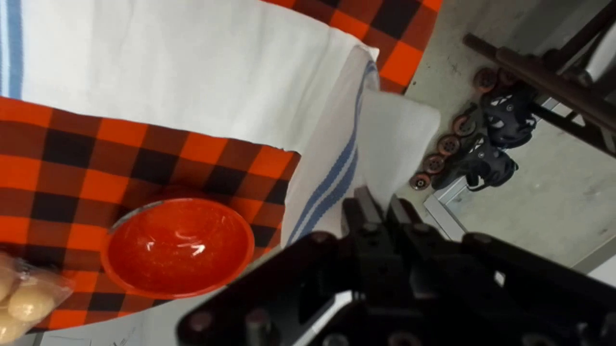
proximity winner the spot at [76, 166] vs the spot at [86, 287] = the spot at [76, 166]
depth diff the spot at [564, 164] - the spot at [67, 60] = 161.7 cm
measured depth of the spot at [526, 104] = 143.3 cm
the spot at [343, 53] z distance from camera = 34.9 cm
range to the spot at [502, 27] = 135.7 cm
